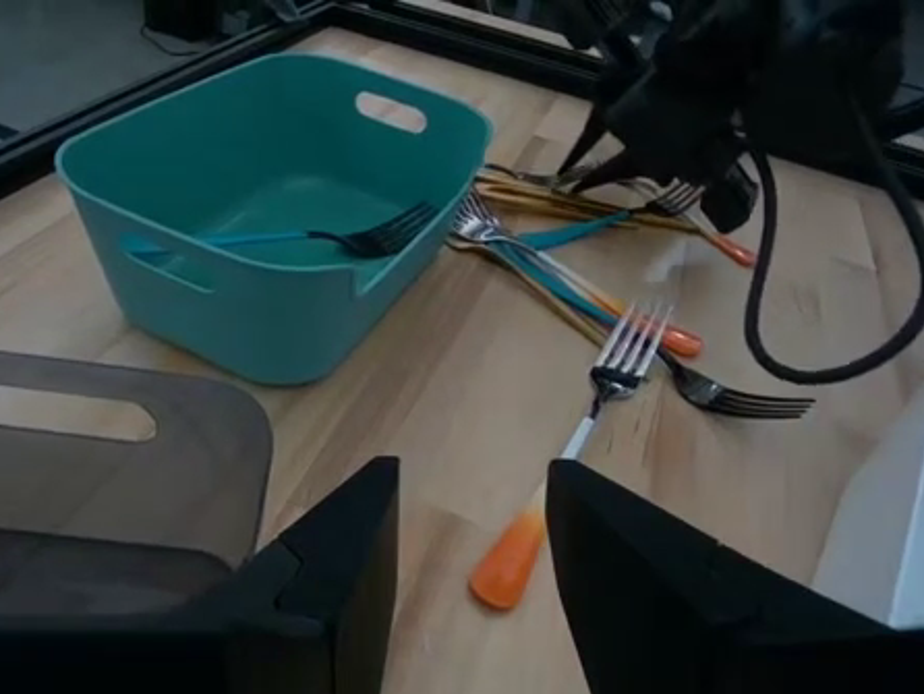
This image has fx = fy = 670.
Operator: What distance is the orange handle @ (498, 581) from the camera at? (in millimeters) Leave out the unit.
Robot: 258
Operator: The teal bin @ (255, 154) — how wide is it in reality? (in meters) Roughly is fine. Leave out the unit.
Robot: 0.22
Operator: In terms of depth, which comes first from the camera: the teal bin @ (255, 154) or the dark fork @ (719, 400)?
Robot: dark fork
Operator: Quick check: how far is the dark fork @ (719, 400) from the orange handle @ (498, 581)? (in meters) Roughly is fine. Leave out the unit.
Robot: 0.17
